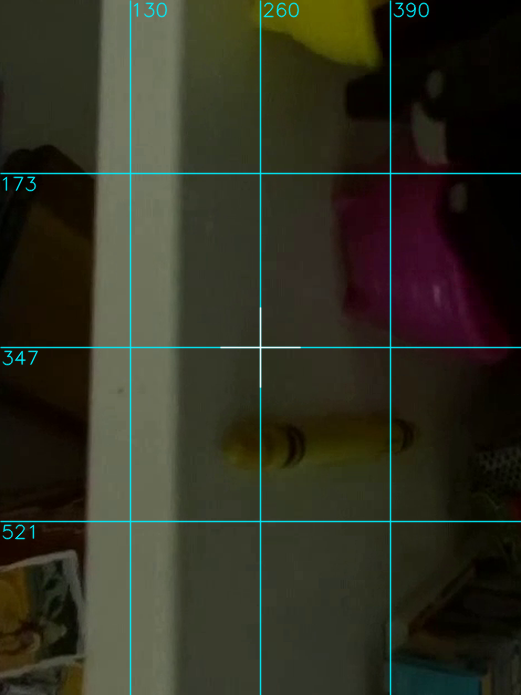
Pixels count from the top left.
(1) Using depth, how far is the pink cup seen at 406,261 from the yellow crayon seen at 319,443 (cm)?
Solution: 4.9 cm.
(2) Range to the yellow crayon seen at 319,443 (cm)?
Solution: 18.7 cm.
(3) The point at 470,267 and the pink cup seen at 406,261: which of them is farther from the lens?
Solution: The pink cup seen at 406,261.
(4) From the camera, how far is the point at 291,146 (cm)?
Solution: 18.9 cm.
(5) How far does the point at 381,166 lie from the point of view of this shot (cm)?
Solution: 21.4 cm.
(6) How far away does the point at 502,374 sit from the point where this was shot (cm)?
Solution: 29.7 cm.
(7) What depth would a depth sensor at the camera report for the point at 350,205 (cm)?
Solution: 20.7 cm.
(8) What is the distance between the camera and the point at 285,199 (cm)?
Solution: 18.7 cm.
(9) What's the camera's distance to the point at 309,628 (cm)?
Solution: 19.4 cm.
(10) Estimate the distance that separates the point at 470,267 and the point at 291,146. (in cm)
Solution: 8.5 cm.
